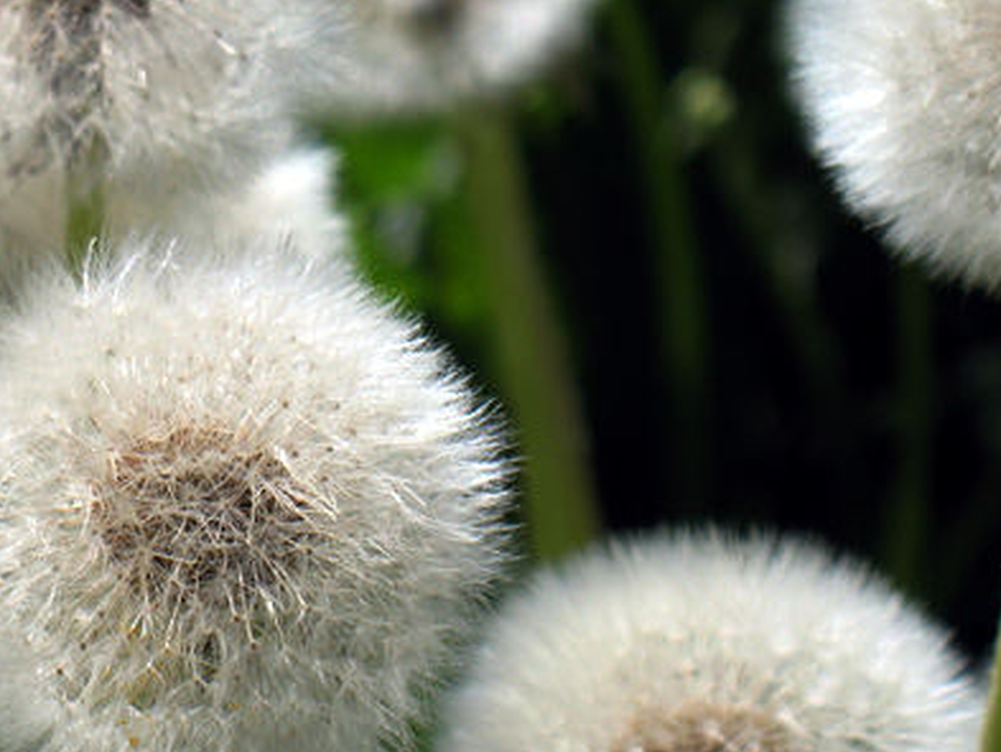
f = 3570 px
Prompt: Hey, how wide's the brown seed center at (x=199, y=518), in millimetres?
Response: 14 mm

Prompt: Please report the distance between the lens and the brown seed center at (x=199, y=518). Report lengths in millimetres.
Response: 233 mm

